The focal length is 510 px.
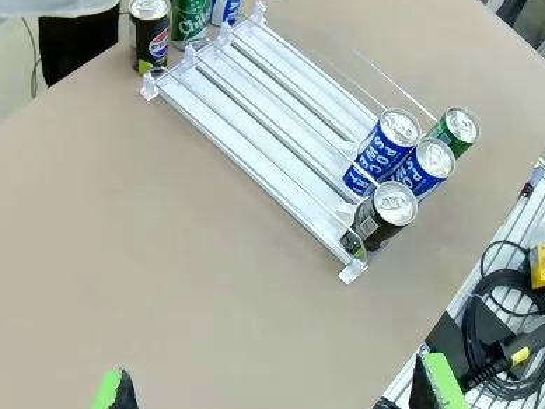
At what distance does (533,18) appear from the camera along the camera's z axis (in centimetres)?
245.3

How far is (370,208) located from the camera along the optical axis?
54.9cm

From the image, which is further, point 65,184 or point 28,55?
point 28,55

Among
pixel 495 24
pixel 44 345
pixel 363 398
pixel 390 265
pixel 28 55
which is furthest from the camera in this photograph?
pixel 28 55

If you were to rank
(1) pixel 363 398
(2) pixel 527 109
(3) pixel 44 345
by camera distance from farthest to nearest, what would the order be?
(2) pixel 527 109, (1) pixel 363 398, (3) pixel 44 345

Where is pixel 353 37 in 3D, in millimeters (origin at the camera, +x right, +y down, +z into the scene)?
(139, -281, 816)

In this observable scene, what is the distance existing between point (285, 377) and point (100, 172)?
1.110 feet

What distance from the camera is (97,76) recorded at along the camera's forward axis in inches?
26.41

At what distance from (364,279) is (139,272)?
282 mm

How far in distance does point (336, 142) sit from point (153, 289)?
1.062 feet

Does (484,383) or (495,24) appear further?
(495,24)

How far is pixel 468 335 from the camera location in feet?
2.574

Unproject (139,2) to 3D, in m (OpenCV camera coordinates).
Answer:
(-0.166, -0.262, 0.602)

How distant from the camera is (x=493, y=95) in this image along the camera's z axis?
2.772 ft

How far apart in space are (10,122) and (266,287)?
0.404 m

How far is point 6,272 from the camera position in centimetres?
53.6

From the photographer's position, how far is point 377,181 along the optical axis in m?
0.635

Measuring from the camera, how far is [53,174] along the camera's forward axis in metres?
0.598

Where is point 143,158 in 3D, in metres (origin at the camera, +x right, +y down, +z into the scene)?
(-0.164, -0.059, 0.635)

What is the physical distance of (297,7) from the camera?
2.676 feet

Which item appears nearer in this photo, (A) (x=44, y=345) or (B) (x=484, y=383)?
(A) (x=44, y=345)

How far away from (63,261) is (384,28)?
25.43 inches

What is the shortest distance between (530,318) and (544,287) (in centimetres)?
6.2
